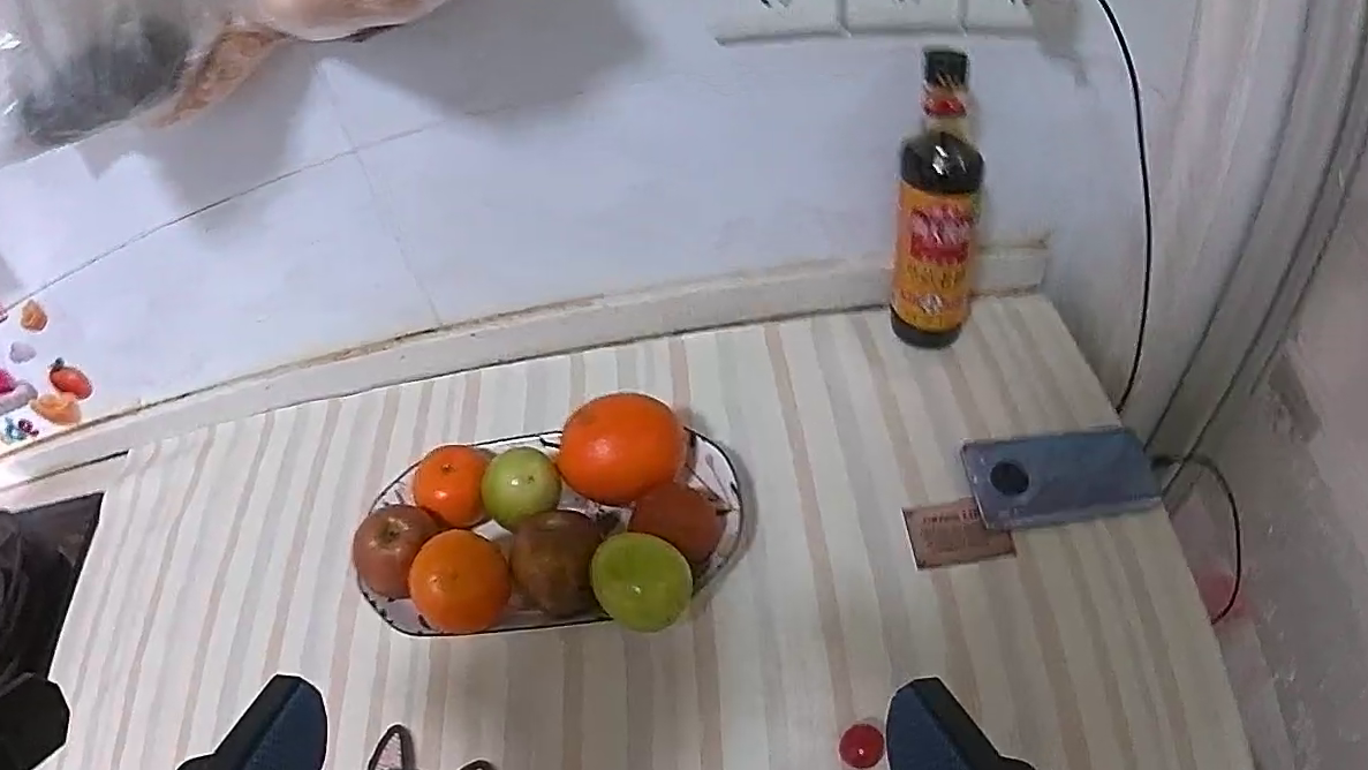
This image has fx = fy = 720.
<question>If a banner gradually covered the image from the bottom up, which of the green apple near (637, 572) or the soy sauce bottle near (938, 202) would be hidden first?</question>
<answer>the green apple</answer>
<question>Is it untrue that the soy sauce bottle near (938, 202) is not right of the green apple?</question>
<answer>yes</answer>
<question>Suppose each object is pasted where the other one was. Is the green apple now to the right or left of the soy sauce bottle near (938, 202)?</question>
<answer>right</answer>
